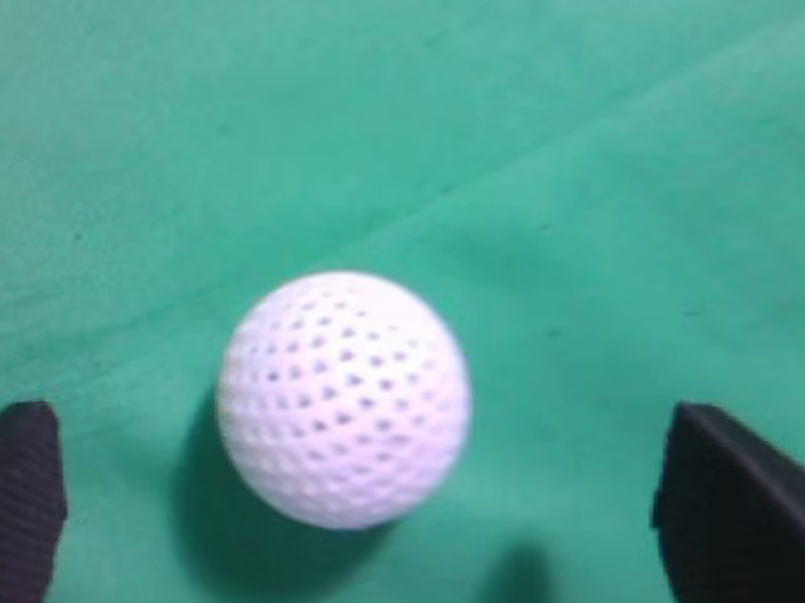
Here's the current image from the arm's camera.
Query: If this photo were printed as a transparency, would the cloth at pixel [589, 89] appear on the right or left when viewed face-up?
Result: right
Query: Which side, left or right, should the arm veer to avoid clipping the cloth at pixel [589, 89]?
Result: left
